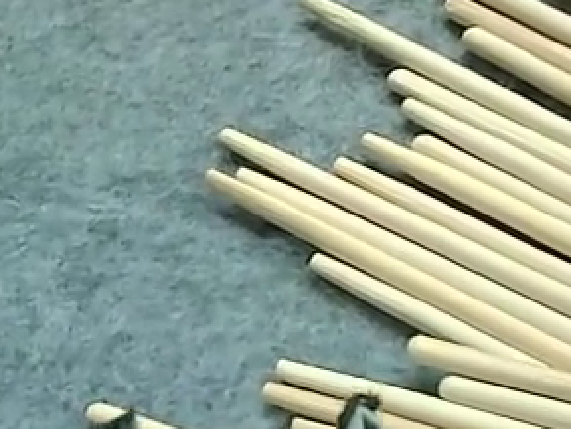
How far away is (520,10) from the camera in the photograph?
22.8 centimetres

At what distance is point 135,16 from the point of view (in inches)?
10.02

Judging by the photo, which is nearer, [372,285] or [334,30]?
[372,285]

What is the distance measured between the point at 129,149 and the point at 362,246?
6.9cm

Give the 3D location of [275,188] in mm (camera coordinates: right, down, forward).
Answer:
(-2, -6, 212)

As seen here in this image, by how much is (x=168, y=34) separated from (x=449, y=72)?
0.077 metres

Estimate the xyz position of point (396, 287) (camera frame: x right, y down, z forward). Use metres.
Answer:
(0.024, 0.016, 0.197)

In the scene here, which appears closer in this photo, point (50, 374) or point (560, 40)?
point (50, 374)

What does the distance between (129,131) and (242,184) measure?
0.040m

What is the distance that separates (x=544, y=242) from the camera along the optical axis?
198 millimetres

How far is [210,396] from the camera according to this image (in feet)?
0.630

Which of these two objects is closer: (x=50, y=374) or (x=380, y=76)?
(x=50, y=374)

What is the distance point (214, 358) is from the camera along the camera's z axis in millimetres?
197

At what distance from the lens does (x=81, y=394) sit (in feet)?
0.645

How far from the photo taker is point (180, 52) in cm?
24.5

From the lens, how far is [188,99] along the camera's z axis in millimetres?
236

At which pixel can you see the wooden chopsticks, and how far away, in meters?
(558, 226), 0.196 meters

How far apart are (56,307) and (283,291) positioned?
0.181ft
